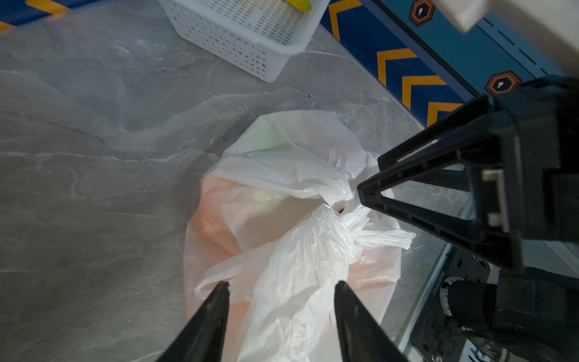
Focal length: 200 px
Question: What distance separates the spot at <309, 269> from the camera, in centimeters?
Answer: Maybe 15.0 centimeters.

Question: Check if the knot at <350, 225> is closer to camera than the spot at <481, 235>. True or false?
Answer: false

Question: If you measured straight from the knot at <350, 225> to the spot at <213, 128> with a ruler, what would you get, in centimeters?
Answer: About 25.5 centimeters apart.

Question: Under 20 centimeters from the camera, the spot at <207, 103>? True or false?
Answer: false

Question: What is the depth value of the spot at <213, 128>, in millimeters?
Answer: 332 millimeters, roughly.

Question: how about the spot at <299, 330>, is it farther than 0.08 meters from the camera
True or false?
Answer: true

